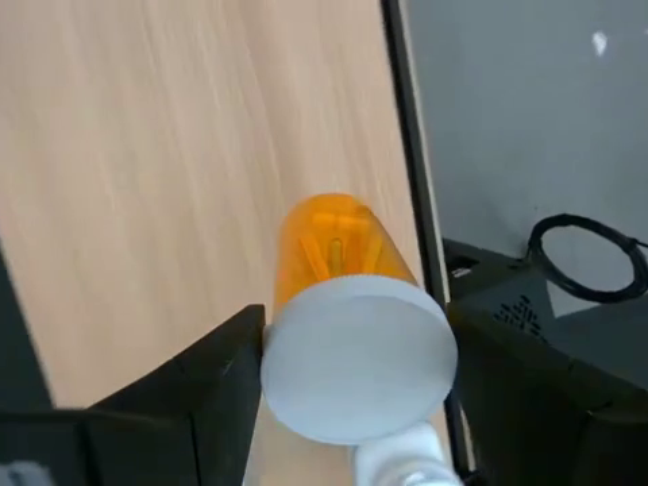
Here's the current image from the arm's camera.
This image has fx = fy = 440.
The true width of the white cap near <358, 365> is 42 mm.
Taking depth into account, the white cap near <358, 365> and the smaller bottle near <397, 459> are 99 mm apart.
Of the smaller bottle near <397, 459> and the white cap near <358, 365>, the one in front from the camera's view is the white cap.
